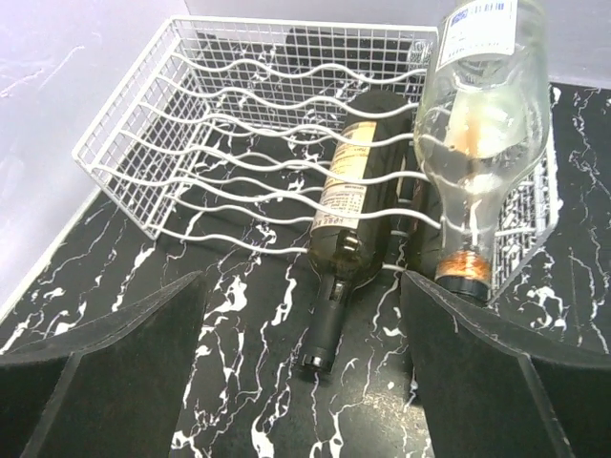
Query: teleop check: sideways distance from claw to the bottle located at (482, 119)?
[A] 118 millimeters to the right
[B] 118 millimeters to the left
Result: A
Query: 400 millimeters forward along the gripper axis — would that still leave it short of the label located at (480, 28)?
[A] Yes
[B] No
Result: B
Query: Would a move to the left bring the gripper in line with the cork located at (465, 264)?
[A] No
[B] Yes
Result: A
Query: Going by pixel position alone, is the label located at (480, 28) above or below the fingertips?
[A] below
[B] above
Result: B
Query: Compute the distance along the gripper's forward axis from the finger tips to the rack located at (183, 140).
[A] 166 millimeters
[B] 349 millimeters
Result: B
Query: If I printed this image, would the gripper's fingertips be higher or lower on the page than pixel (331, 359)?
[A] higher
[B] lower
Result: A
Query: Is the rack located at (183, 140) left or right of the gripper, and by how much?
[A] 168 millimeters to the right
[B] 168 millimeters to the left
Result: B
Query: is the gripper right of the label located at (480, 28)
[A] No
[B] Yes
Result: A
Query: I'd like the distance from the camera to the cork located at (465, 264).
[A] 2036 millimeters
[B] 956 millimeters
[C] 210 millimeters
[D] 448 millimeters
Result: C
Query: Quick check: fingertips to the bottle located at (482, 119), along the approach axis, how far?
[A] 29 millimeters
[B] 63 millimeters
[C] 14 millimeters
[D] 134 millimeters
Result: D
